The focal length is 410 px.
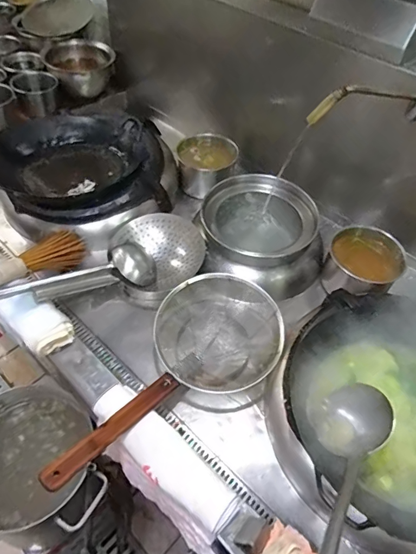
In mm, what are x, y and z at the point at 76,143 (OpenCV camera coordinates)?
(-430, -435, 1346)

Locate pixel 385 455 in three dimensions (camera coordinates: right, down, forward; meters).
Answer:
(0.323, 0.324, 0.751)

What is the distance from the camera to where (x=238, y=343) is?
0.99 meters

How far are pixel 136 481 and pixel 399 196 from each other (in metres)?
1.08

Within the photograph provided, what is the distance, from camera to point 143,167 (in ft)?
3.89

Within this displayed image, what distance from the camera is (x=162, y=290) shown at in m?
1.08

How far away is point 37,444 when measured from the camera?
3.228 feet

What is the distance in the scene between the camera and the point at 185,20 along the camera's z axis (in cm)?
156.0

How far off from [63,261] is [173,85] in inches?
41.64

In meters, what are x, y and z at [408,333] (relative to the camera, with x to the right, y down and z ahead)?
(0.400, 0.113, 0.825)

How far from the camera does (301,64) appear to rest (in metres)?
1.52

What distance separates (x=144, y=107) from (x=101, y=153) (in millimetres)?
621

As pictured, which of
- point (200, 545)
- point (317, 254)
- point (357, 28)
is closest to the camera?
point (200, 545)

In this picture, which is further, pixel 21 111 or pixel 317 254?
pixel 21 111

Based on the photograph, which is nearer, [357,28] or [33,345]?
[33,345]

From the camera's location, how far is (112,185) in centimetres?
116.6

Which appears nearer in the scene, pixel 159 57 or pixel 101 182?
pixel 101 182

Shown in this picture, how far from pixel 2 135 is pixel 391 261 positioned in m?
1.15

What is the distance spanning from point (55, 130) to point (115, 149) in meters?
0.19

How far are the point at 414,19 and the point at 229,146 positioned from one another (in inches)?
23.00

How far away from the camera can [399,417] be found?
802mm

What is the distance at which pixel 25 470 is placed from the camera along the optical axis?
3.100 feet

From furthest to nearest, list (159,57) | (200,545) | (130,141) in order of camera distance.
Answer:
(159,57), (130,141), (200,545)
